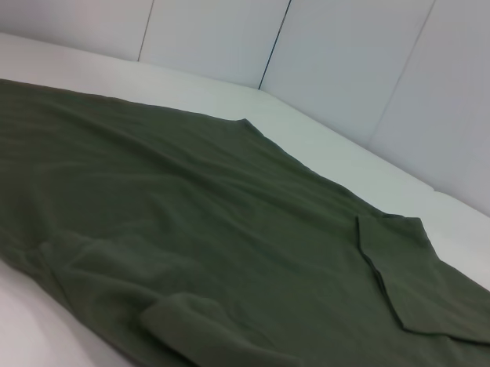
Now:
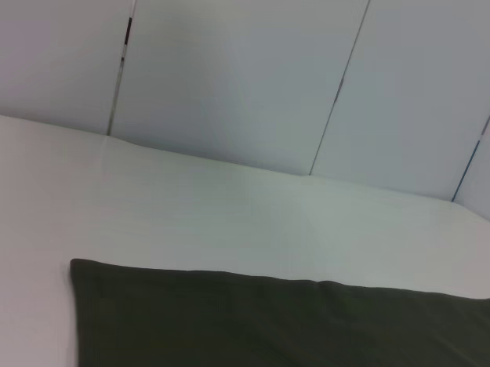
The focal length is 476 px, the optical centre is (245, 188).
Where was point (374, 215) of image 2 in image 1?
[194, 92]
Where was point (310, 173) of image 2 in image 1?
[137, 60]
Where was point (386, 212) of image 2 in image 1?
[204, 90]
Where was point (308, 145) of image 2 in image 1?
[134, 33]
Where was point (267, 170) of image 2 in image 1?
[98, 55]
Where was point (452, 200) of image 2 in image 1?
[259, 88]
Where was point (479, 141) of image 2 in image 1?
[278, 35]
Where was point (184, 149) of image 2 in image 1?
[13, 32]
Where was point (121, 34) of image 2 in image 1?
out of view
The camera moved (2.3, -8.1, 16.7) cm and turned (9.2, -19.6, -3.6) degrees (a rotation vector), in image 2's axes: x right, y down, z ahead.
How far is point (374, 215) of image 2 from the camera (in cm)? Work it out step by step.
Match in image 1: (194, 92)
Lens distortion: small
Without the rotation = (194, 92) rotated by (-9.2, 19.6, 3.6) degrees = (363, 171)
Parallax in y = 171 - 215 = -44 px
Pixels from centre = 171 - 188 = -17 px
Depth = (focal length * move down - pixels from centre * move ahead) / parallax = (476 * (-8.1) - (-17) * 16.7) / (-44) = (-3855.6 - (-283.9)) / (-44) = -3571.7 / (-44) = 81.2 cm
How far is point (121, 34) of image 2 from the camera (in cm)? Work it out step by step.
Match in image 1: out of view, so can't triangulate
Depth by eye ≈ 76.9 cm
